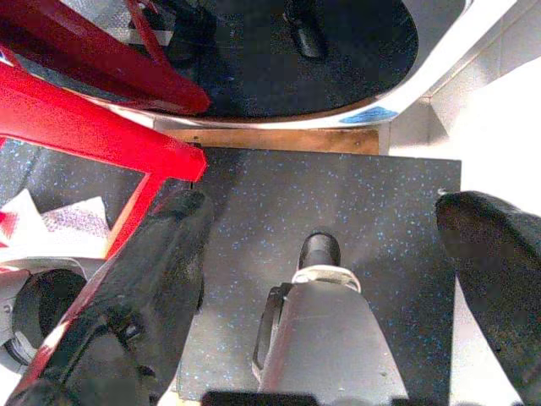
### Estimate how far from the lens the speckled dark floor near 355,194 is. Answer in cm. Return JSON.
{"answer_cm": 63.2}

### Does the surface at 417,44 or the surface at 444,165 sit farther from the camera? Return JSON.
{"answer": "surface at 444,165"}

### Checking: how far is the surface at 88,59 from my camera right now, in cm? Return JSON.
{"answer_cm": 41.5}

